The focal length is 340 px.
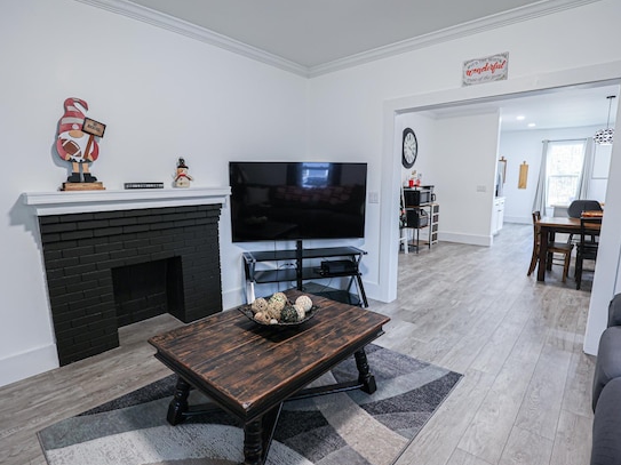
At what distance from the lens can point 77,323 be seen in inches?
97.5

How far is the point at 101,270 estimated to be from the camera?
2542 mm

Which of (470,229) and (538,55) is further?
(470,229)

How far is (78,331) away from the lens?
249 centimetres

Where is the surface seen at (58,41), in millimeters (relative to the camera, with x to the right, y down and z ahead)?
(-1735, -1316, 2273)

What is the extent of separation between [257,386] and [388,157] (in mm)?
2779

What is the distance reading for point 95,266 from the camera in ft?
8.24

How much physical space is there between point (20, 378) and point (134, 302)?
0.98 metres

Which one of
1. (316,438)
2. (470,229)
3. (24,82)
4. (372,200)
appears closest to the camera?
(316,438)

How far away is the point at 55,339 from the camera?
7.93 feet

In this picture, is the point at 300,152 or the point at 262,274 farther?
the point at 300,152

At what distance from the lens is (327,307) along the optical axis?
2289 mm

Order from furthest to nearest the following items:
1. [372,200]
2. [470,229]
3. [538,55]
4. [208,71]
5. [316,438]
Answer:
[470,229]
[372,200]
[208,71]
[538,55]
[316,438]

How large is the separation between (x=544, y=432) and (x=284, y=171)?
110 inches

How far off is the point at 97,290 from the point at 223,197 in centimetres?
134

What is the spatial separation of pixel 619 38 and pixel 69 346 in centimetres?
446

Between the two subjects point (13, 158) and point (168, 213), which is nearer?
point (13, 158)

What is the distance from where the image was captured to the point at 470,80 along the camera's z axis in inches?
117

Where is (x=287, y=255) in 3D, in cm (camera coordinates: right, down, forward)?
(-25, 24, 356)

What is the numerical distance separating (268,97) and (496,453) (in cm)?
358

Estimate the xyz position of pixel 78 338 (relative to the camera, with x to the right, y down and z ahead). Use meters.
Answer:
(-1.75, 0.80, 2.49)

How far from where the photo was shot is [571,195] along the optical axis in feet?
28.7

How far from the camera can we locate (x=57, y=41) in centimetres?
227
